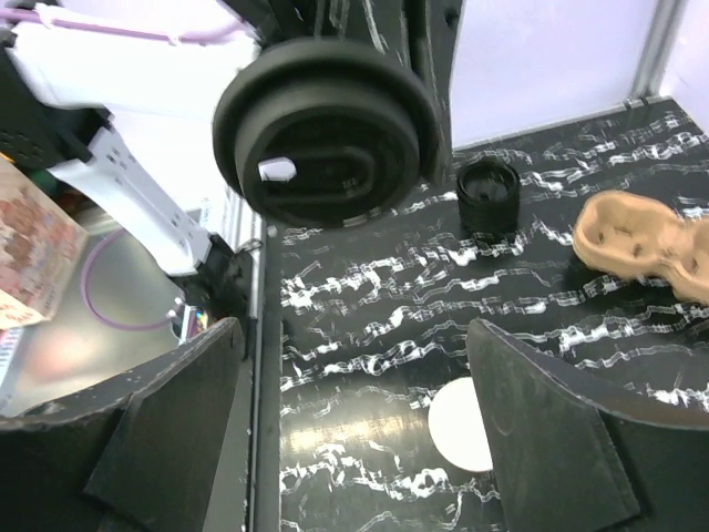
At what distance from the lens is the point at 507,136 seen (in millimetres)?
774

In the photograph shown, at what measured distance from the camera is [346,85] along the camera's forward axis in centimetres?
14.2

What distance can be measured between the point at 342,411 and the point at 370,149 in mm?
468

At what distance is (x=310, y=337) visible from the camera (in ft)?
2.098

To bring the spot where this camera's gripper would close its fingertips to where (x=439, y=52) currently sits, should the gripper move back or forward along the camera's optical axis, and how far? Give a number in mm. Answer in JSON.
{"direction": "forward", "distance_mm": 45}

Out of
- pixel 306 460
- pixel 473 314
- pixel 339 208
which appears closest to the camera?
pixel 339 208

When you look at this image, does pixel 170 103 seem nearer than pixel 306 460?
Yes

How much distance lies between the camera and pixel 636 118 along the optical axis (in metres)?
0.728

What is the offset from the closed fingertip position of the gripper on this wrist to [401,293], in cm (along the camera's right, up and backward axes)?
(6.5, -1.4, -49.5)

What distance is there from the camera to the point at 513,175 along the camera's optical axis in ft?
2.014

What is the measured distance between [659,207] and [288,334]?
1.731 ft

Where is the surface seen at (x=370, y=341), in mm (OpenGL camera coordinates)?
(16, -100, -612)

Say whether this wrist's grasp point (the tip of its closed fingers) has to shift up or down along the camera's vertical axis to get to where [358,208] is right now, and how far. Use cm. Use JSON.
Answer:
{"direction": "up", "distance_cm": 4.5}

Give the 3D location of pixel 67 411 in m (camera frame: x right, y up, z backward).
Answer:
(-0.049, -0.023, -0.071)

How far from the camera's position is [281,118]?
0.458 ft

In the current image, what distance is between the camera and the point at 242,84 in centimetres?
14.3

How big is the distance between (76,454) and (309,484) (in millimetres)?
518

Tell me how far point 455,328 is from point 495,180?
8.95 inches

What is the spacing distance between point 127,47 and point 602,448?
386 mm

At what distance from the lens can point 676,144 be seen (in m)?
0.677

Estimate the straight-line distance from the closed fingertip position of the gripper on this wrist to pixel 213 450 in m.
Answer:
0.058

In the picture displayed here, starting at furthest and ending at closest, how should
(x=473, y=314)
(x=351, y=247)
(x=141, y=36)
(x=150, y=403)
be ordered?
(x=351, y=247), (x=473, y=314), (x=141, y=36), (x=150, y=403)

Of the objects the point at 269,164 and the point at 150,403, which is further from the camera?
the point at 269,164

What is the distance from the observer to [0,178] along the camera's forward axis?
0.707m

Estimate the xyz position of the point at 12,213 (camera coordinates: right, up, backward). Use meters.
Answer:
(-0.584, 0.097, -0.724)

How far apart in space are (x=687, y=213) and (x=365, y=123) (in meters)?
0.650
